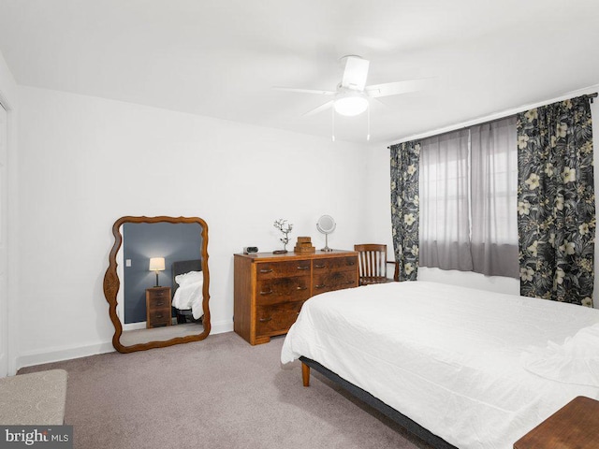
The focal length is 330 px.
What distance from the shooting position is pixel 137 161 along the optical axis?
11.4 ft

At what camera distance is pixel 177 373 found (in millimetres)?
2842

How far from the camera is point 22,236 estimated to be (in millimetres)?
2979

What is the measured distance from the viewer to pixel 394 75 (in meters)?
2.73

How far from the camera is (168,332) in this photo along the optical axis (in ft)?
11.6

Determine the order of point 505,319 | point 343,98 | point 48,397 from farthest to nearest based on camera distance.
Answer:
point 343,98 > point 505,319 > point 48,397

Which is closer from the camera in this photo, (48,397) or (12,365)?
(48,397)

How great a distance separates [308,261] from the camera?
3.88 meters

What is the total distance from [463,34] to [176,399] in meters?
3.25

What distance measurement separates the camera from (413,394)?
162 cm

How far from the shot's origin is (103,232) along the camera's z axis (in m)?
3.32

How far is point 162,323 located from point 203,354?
63 centimetres

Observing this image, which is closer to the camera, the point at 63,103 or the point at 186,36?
the point at 186,36

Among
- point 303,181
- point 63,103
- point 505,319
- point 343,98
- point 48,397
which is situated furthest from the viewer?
point 303,181

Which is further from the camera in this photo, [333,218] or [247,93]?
[333,218]

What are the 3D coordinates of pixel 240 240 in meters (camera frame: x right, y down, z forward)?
(-0.74, 0.21, 4.09)

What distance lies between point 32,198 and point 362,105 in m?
3.07

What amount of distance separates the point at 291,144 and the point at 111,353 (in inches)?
127

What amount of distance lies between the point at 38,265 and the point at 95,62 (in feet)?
6.28

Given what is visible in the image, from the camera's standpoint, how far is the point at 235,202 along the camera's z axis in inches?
160

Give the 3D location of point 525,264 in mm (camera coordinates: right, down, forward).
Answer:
(2299, 405, 3320)

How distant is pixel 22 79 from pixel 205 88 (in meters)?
1.54

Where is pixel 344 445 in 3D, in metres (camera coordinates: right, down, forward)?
(0.26, 1.29, 1.90)
